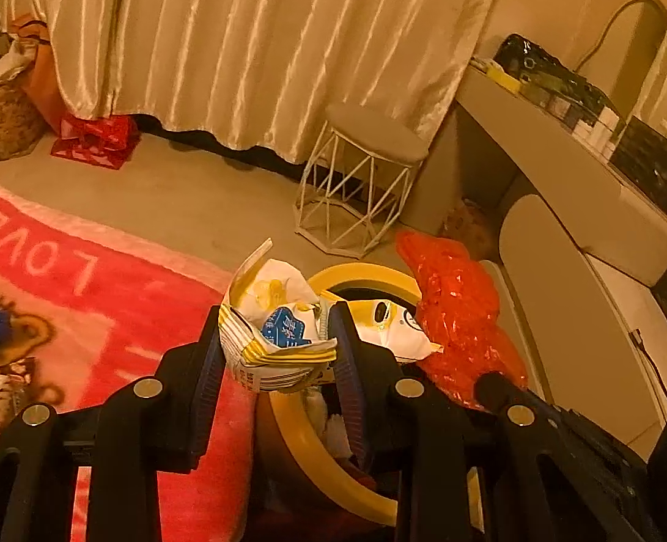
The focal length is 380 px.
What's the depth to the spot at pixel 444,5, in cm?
99.7 centimeters

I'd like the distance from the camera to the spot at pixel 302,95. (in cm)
123.3 centimeters

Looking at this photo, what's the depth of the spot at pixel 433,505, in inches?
2.1 inches

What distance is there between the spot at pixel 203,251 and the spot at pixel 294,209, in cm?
41.0 centimeters

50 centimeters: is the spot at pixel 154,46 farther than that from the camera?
Yes

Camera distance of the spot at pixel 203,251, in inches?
43.9 inches

